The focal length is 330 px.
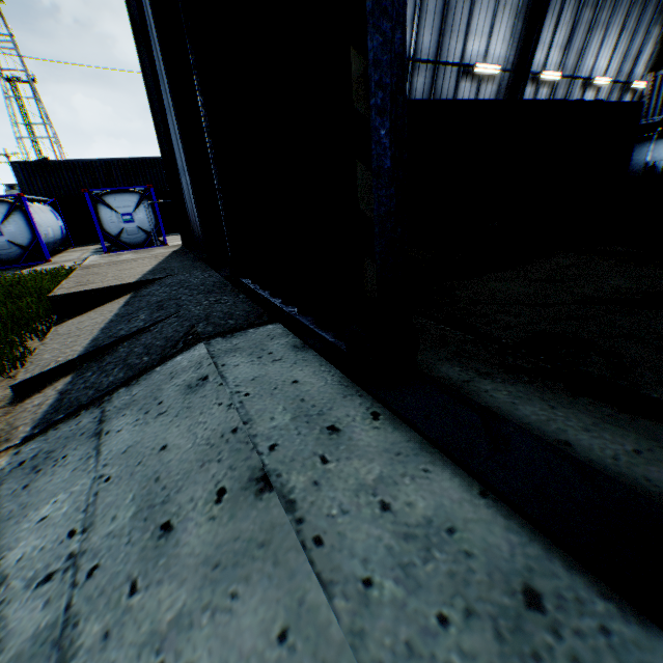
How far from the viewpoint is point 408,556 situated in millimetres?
1328

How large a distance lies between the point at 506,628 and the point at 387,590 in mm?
392

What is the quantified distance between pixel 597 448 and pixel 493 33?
1987 cm

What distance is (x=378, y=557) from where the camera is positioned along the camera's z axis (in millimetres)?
1335

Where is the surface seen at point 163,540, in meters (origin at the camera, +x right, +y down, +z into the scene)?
(-0.85, 1.05, 1.68)

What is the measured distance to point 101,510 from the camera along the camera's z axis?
201cm

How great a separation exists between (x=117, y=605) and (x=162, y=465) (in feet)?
2.54

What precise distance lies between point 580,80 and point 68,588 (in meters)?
27.7

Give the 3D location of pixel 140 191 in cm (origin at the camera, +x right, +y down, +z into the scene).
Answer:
(-968, -710, 1680)

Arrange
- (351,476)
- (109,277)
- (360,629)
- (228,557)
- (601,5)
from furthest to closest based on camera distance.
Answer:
(601,5) > (109,277) > (351,476) > (228,557) > (360,629)

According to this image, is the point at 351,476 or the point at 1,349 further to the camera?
the point at 1,349

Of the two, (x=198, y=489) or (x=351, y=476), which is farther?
(x=198, y=489)

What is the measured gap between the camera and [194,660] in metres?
1.20

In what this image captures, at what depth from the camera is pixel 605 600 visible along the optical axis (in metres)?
1.14

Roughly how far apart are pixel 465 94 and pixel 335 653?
20.0 meters

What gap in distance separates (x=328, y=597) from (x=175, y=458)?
1.39 metres

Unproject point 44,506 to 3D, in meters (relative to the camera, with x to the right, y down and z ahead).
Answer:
(-1.94, 1.18, 2.24)

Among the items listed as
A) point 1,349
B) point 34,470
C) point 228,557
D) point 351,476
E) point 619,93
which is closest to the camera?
point 228,557

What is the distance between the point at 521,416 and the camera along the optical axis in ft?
6.70

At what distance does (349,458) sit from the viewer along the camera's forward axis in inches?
72.7

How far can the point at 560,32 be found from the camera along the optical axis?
648 inches

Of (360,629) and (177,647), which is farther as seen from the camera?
(177,647)

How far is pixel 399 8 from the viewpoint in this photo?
1.68 m
